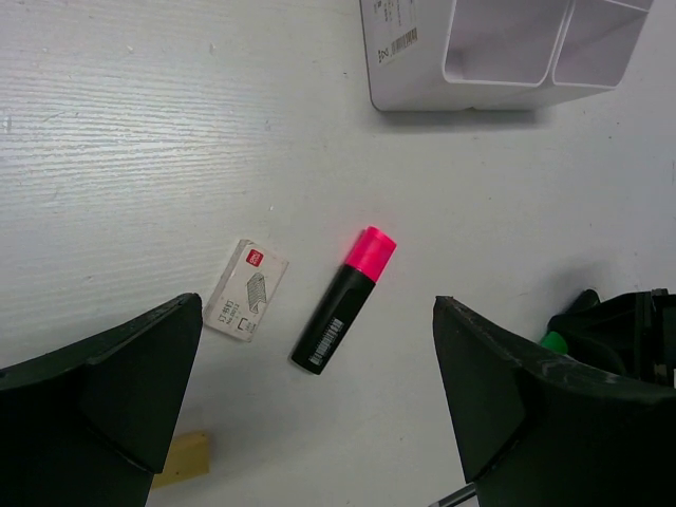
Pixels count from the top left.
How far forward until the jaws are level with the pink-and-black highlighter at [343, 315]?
About 63 millimetres.

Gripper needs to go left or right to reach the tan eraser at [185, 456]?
Left.

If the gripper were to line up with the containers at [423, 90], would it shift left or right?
Right.

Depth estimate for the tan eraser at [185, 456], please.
About 233 millimetres.

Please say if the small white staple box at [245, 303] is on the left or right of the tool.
Left.

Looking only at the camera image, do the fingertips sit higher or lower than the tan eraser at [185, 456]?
Higher.

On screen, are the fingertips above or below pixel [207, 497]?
Above.

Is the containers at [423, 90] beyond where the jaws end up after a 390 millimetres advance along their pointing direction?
No.

